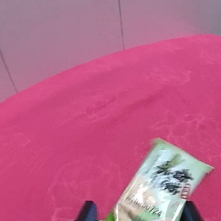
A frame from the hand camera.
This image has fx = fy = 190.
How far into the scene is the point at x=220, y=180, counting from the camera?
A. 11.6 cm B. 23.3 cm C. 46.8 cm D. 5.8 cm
A.
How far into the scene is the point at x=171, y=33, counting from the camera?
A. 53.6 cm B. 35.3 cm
B.
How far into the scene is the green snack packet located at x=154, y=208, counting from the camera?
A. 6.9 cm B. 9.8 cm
B.
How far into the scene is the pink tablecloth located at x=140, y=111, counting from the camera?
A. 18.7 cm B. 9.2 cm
A.
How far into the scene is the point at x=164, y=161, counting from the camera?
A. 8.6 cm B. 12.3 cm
B.
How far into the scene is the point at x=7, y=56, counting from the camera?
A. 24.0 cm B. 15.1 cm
A.
